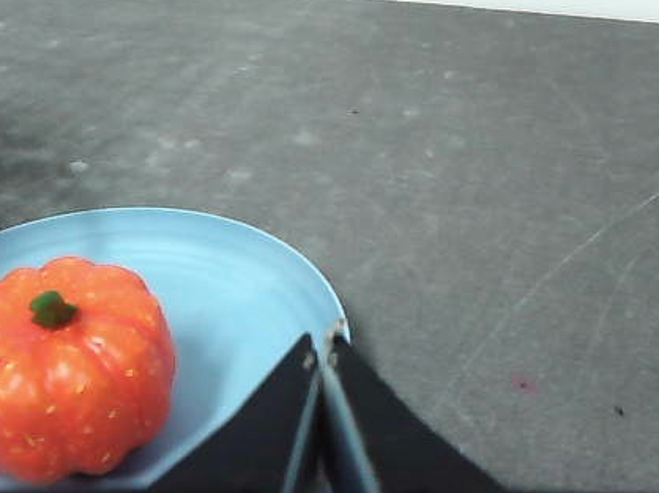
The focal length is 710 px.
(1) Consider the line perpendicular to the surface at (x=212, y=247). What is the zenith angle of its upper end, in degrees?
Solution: 45
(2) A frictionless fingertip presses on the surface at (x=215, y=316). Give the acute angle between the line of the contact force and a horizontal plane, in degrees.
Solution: 83
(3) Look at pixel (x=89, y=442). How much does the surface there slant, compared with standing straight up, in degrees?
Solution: 4
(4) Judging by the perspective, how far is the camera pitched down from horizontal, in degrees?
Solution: 36
